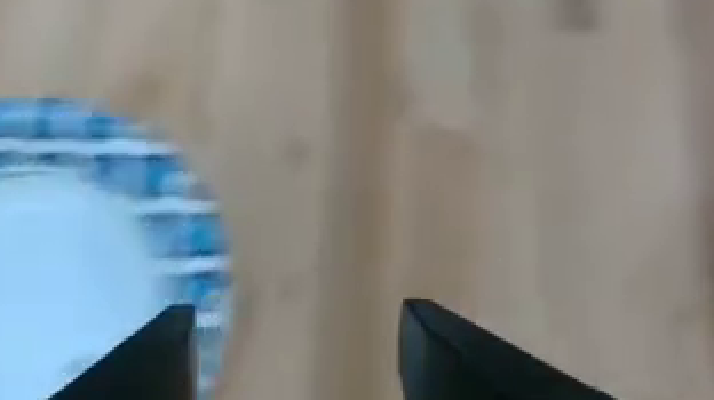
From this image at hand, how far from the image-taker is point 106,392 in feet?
0.24

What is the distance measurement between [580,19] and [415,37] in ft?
0.36

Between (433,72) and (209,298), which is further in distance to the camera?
(433,72)

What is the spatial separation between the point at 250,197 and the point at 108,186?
8.3 cm

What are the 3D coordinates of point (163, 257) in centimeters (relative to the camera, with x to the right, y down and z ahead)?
(-9.1, 2.7, 33.8)

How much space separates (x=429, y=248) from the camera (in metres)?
0.42

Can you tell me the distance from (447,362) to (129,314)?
285 millimetres

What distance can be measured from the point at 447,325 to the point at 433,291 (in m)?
0.32

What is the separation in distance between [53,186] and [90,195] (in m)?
0.02

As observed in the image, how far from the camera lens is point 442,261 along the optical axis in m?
0.42

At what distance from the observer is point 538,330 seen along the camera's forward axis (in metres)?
0.42

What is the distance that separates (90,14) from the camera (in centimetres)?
42.7

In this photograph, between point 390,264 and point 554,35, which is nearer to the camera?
point 390,264

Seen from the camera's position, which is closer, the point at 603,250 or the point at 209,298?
the point at 209,298

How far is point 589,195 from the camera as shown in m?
0.46

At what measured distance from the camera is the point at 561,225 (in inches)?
17.53

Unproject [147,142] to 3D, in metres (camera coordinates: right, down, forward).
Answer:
(-0.099, -0.027, 0.340)

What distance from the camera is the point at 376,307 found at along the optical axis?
402 millimetres

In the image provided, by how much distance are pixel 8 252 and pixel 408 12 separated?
0.28m

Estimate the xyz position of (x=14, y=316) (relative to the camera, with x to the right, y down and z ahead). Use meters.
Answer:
(-0.164, 0.056, 0.334)

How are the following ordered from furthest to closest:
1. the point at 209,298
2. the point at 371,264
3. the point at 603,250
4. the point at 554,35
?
the point at 554,35, the point at 603,250, the point at 371,264, the point at 209,298

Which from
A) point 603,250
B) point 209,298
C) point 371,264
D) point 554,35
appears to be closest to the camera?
point 209,298

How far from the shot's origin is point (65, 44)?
416 millimetres
